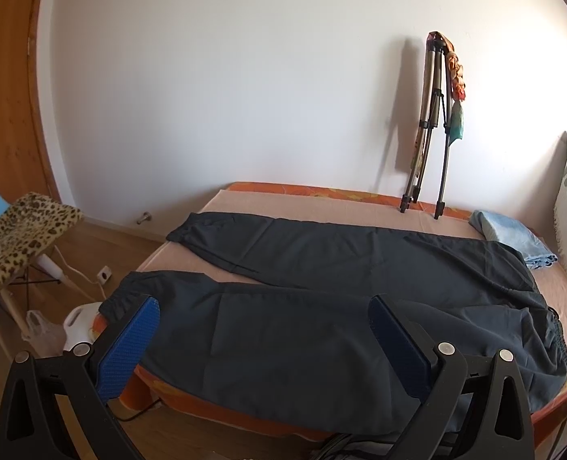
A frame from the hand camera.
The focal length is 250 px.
### Distance of the bed at pixel (309, 206) from the lens, in inches? Just the number.
25.3

### I'm trying to tell which is farther from the camera, point (435, 165) or point (369, 394).
point (435, 165)

### Which has the lower depth value, point (420, 118) or point (338, 128)?
point (420, 118)

### Report the depth value at point (368, 93). Give it in inches. Just the number.
22.7

### I want to know how far point (244, 77) is from the camera. Give it in inches. Just the number.
24.7

### Judging from the image, how far is point (191, 62) from the bed at pixel (309, 206), in inches? Just the number.
23.4

